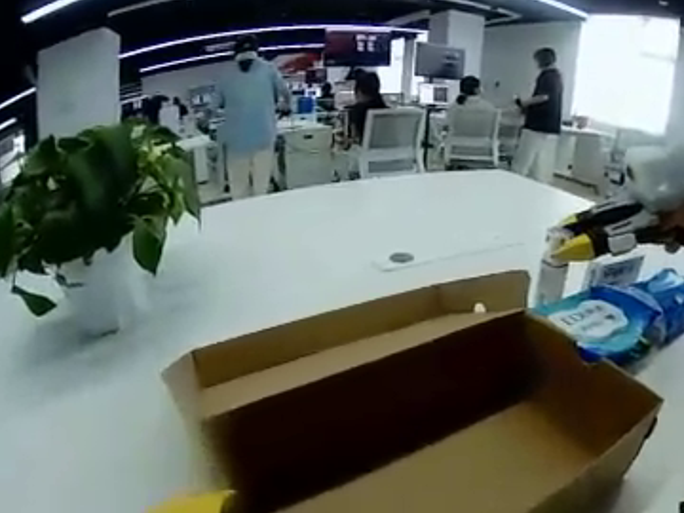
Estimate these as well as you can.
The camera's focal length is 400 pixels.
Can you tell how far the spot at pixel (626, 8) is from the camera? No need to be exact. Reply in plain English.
Approximately 3.4 meters.
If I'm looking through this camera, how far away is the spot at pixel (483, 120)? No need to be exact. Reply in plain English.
The camera is 3.1 meters from the spot at pixel (483, 120).
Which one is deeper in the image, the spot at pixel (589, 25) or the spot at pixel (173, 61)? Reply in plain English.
That's the spot at pixel (173, 61).
